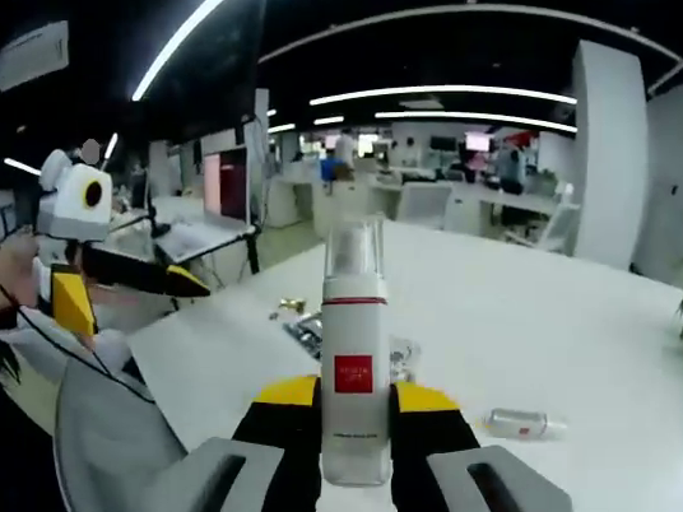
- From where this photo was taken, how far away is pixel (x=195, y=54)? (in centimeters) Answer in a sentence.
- I'd say 64.9 cm.
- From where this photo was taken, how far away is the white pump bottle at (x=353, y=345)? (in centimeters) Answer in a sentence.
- I'd say 10.0 cm.
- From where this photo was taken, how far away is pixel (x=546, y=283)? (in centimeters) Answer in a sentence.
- I'd say 63.5 cm.
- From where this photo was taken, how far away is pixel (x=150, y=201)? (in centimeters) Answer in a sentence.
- I'd say 120.7 cm.
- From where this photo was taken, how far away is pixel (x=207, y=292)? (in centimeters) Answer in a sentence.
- I'd say 23.7 cm.
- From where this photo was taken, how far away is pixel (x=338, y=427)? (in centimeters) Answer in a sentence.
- I'd say 9.1 cm.
